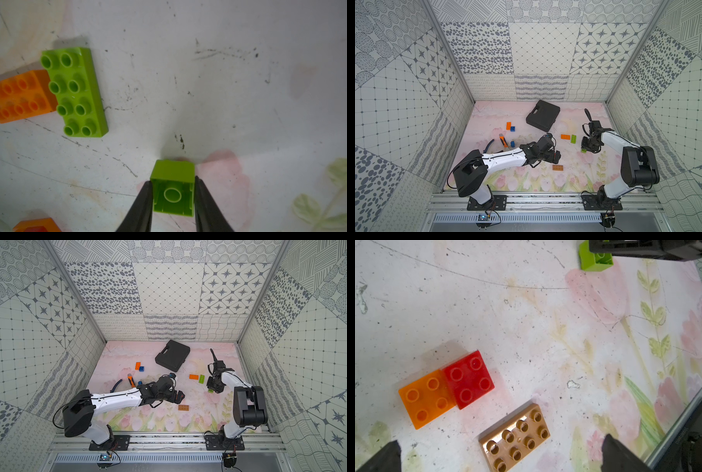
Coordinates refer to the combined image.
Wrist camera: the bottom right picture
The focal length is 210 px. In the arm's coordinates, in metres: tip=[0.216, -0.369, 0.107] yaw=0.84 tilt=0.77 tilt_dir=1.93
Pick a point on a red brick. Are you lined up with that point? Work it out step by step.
Red brick: at (468, 379)
Going straight down, the gripper lands at: (457, 418)
Error right in the image ≈ 0.000 m
Error up in the image ≈ 0.031 m
Image right, in the arm's axes = (cos(yaw), sin(yaw)) = (cos(0.84), sin(0.84)) = (0.667, 0.745)
Image up, in the arm's axes = (-sin(yaw), cos(yaw)) = (-0.745, 0.667)
Move = error right × image right + error up × image up = 0.000 × (0.667, 0.745) + 0.031 × (-0.745, 0.667) = (-0.023, 0.021) m
New position = tip + move = (0.216, -0.369) + (-0.023, 0.021) = (0.193, -0.348) m
Length of the move = √((-0.023)² + 0.021²) = 0.031 m
Lined up (within 0.02 m)? 0.031 ≥ 0.02, so no
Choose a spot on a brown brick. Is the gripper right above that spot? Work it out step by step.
Brown brick: at (518, 433)
Going straight down, the gripper lands at: (457, 418)
Error right in the image ≈ 0.054 m
Error up in the image ≈ -0.015 m
Image right, in the arm's axes = (cos(yaw), sin(yaw)) = (cos(0.84), sin(0.84)) = (0.667, 0.745)
Image up, in the arm's axes = (-sin(yaw), cos(yaw)) = (-0.745, 0.667)
Move = error right × image right + error up × image up = 0.054 × (0.667, 0.745) + (-0.015) × (-0.745, 0.667) = (0.047, 0.030) m
New position = tip + move = (0.216, -0.369) + (0.047, 0.030) = (0.263, -0.339) m
Length of the move = √(0.047² + 0.030²) = 0.056 m
Lined up (within 0.02 m)? 0.056 ≥ 0.02, so no
